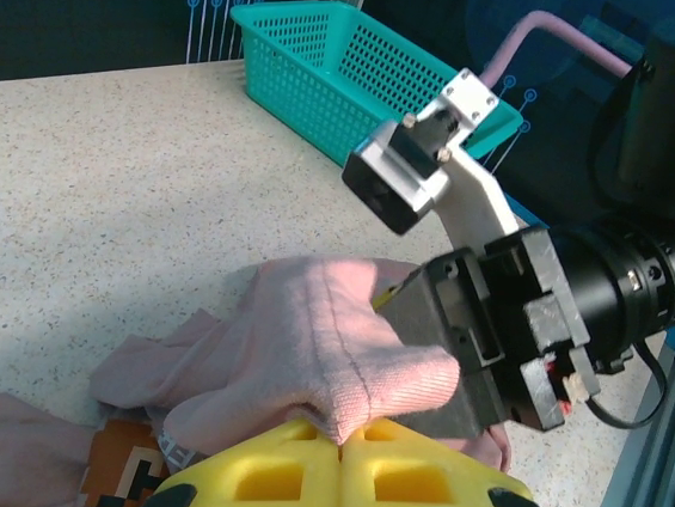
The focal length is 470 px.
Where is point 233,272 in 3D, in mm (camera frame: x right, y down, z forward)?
(-95, 17, 425)

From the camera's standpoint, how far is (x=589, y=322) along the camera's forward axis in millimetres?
170

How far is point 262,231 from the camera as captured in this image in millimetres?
475

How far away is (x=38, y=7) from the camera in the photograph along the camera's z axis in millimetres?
484

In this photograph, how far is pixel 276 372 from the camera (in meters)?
0.094

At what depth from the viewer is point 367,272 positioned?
0.135 metres

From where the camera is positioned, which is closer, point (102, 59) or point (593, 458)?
point (593, 458)

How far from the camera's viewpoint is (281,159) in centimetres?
57.4

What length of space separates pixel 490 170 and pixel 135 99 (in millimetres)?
517

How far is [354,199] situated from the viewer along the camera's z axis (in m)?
0.567

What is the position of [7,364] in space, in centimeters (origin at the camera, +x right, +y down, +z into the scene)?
(-22.1, 7.4, 30.5)

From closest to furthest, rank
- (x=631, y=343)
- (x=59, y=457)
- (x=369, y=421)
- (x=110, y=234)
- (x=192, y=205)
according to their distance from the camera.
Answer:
(x=369, y=421)
(x=631, y=343)
(x=59, y=457)
(x=110, y=234)
(x=192, y=205)

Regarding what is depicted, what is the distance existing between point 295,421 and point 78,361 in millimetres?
299

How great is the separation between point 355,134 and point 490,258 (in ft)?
1.347

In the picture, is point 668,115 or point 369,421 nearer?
point 369,421

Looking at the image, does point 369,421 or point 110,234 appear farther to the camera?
point 110,234

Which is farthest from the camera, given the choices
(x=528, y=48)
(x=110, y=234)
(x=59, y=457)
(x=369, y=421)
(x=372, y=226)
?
(x=528, y=48)

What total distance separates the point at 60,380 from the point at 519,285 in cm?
30.1

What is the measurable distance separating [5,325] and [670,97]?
1.300ft

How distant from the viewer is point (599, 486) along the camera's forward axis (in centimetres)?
39.3

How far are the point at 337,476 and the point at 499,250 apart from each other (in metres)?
0.121

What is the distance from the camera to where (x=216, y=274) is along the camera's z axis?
1.366ft

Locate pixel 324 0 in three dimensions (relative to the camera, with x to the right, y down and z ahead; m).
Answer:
(-0.020, -0.382, 0.709)
